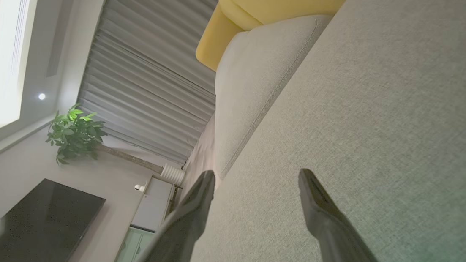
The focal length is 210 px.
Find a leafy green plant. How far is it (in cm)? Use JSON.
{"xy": [74, 132], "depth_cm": 298.1}
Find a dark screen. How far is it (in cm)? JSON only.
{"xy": [34, 231], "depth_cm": 192.5}
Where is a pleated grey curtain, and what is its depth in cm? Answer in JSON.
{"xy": [152, 83], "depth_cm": 342.2}
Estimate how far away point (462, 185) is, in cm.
10.6
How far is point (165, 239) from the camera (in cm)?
6.8
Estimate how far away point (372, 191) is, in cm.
14.6
